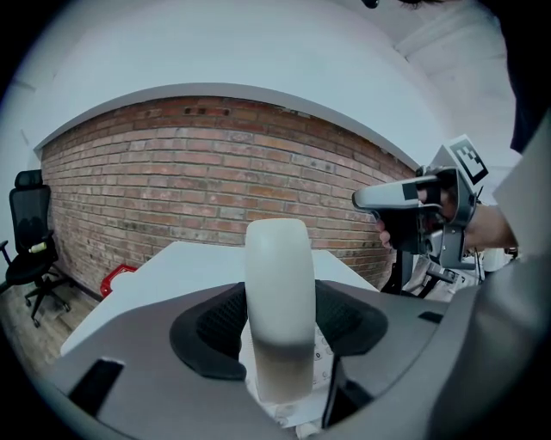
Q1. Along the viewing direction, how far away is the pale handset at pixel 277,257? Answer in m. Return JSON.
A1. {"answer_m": 0.08}

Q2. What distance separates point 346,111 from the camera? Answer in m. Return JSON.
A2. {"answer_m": 0.44}

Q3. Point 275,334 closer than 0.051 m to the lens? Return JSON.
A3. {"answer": false}

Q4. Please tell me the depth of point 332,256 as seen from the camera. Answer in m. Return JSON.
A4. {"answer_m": 0.63}

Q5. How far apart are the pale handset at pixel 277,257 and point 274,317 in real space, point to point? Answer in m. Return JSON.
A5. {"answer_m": 0.04}

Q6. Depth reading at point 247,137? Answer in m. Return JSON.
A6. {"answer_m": 0.52}

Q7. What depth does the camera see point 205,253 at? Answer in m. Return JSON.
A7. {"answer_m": 0.49}

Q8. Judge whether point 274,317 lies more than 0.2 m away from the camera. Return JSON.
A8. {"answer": false}

